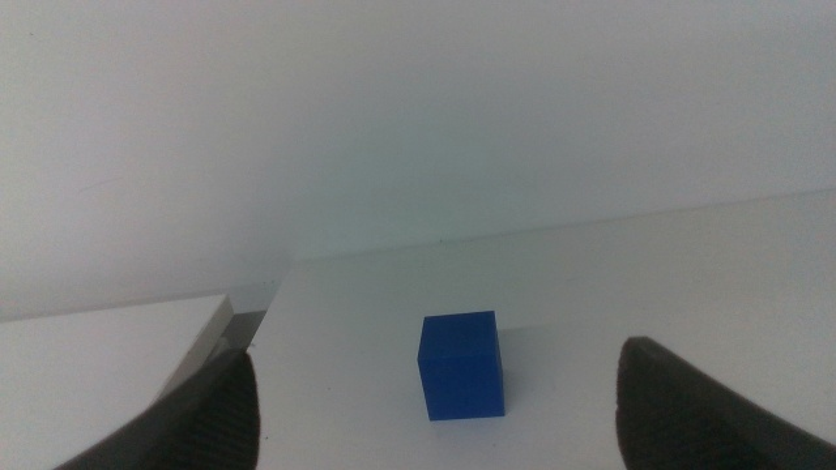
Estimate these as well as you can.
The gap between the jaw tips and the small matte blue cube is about 26 centimetres.
